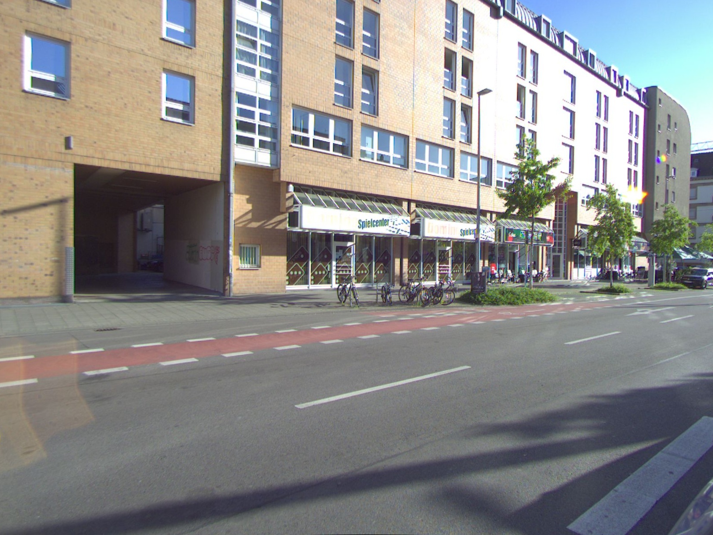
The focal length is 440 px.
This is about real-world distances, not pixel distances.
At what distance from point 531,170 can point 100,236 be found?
26481mm

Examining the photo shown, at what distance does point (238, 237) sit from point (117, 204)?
44.6ft

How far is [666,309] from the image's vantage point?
15339mm

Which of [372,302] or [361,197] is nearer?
[372,302]

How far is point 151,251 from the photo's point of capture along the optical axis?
3705cm

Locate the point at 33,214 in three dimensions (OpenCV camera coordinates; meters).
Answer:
(-9.80, -1.54, 13.68)

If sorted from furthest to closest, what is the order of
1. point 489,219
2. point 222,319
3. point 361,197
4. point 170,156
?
point 489,219 → point 361,197 → point 170,156 → point 222,319

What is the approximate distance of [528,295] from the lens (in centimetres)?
1918

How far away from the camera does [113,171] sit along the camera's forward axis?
16.3 meters

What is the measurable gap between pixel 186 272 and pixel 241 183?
5.49 m

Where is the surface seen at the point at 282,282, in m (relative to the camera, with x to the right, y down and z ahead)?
(-3.29, 0.66, 19.84)

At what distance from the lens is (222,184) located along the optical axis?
696 inches

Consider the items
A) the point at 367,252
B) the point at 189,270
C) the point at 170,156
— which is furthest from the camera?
the point at 367,252

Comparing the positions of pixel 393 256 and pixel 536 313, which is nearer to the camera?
pixel 536 313

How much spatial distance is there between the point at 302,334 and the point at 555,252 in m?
32.7

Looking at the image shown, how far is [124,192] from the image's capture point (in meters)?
22.1

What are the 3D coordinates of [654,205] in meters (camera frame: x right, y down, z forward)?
(31.59, -6.27, 45.93)

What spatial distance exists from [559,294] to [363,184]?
1149cm

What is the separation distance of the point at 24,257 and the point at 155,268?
65.0 feet

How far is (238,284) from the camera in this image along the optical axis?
18.5 meters

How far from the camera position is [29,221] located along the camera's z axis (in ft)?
44.7

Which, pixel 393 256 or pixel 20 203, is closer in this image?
pixel 20 203

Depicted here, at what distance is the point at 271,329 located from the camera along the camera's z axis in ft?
34.3
